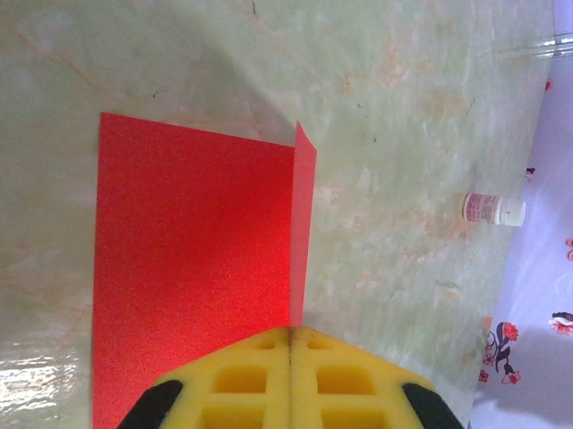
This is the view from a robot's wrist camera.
Looking at the image, does the red paper seen at x=201, y=207 sit to the right of the end effector?
No
camera image wise should i go up or down to be aiming at the red paper seen at x=201, y=207
The answer is up.
